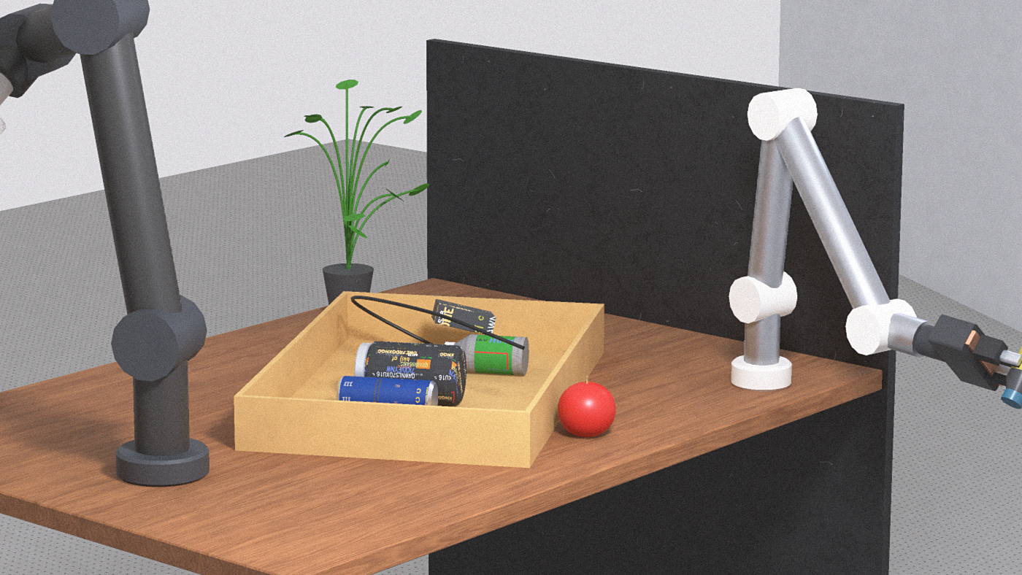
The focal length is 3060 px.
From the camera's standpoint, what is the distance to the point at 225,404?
430.0 cm

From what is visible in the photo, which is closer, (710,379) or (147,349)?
(147,349)

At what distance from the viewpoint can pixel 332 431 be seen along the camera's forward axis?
4050mm

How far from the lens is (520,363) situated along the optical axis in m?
4.414

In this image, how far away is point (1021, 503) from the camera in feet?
21.716

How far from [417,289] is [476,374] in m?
0.545

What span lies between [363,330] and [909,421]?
2857mm

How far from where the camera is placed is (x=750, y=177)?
4.582m

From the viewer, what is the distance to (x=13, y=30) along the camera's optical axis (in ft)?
13.264

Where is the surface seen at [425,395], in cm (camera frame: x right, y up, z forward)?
(-11.7, -14.9, 419.4)

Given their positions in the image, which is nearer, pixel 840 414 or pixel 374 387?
pixel 374 387

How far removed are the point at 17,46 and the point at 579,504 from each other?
1340 millimetres

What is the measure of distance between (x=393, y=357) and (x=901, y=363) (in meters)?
3.676

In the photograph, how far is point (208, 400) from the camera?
4322 mm

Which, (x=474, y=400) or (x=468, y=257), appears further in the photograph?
(x=468, y=257)

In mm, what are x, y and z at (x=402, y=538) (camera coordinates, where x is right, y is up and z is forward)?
(-132, -306, 3722)

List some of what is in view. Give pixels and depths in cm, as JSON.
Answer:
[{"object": "box", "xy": [463, 315], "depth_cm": 445.0}]

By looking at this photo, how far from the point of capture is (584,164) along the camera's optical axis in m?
4.788
